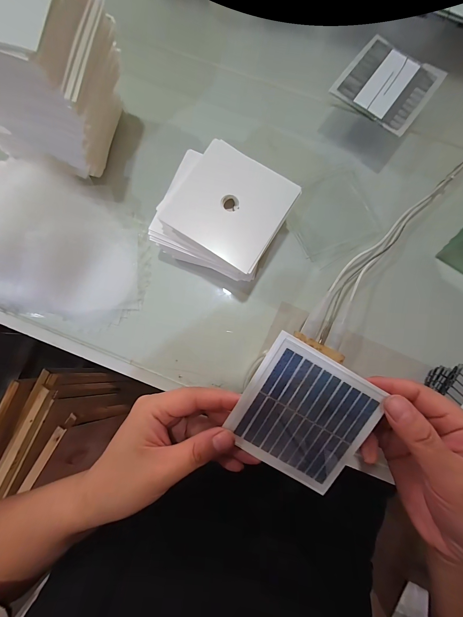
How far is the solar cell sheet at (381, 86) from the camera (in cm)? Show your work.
Edges: (353, 59), (425, 105)
Real size: about 9.3 cm
Size in pixels = sqrt((425 - 353)^2 + (105 - 59)^2) = 85 px
Focal length: about 260 px
Depth = focal length * real size / size in pixels = 260 * 9.3 / 85 = 28.4 cm
